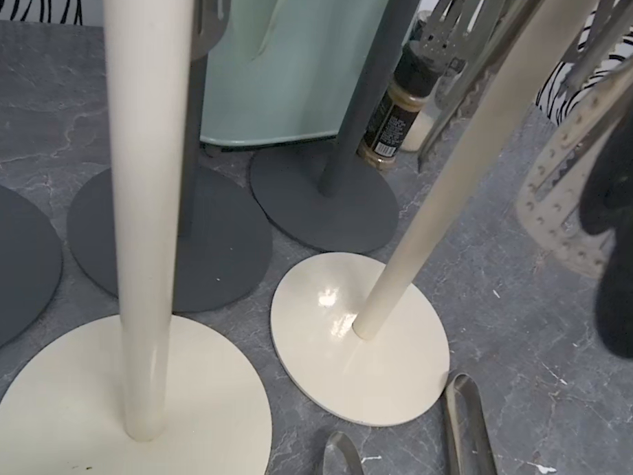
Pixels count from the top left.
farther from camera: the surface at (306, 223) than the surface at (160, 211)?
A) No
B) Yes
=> B) Yes
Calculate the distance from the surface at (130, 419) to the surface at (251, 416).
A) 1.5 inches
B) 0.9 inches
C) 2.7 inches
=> C) 2.7 inches
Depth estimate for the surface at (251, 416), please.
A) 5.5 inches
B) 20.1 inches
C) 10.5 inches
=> C) 10.5 inches
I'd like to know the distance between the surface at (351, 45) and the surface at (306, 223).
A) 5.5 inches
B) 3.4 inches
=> A) 5.5 inches
